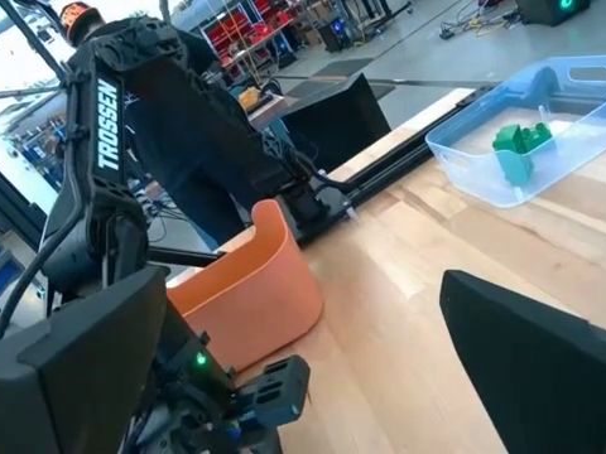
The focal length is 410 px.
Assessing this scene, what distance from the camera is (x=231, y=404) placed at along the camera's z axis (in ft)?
0.998

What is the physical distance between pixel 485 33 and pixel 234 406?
13.093 feet

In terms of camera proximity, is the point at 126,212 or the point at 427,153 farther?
the point at 427,153

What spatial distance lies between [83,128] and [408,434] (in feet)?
1.170

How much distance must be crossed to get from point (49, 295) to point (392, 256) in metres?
0.388

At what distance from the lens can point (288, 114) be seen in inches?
98.36

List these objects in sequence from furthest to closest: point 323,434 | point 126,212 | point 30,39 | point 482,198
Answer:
point 30,39
point 482,198
point 323,434
point 126,212

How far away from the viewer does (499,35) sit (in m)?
3.310

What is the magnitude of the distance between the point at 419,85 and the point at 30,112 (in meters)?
4.146

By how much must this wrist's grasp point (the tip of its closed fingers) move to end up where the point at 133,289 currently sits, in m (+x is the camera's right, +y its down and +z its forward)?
(-0.039, -0.003, -0.019)

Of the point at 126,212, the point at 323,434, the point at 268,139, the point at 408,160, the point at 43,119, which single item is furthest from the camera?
the point at 43,119

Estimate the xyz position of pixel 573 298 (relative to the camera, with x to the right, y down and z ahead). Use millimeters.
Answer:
(226, 60, 363)

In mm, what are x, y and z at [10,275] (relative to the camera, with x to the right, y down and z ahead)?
(-2797, 466, 3634)

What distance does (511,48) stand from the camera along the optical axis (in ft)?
9.803

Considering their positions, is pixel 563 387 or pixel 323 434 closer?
pixel 563 387

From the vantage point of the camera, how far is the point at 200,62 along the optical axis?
0.463 metres

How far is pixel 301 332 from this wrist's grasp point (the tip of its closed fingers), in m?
0.388

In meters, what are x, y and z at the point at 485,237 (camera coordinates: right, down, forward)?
(0.202, 0.012, 0.475)

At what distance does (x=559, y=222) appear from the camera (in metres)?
0.437

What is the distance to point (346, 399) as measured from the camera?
1.294 ft

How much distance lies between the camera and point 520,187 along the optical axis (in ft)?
1.568

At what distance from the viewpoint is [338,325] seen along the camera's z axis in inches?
18.83

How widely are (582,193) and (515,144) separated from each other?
3.35 inches

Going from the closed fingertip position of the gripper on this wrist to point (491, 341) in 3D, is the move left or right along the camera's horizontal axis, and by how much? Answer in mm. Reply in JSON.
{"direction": "right", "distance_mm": 40}

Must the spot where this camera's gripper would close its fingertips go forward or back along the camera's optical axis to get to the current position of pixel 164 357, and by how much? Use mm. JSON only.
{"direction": "forward", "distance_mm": 177}

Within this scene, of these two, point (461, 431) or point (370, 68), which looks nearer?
point (461, 431)

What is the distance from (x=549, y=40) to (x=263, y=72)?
3626 mm
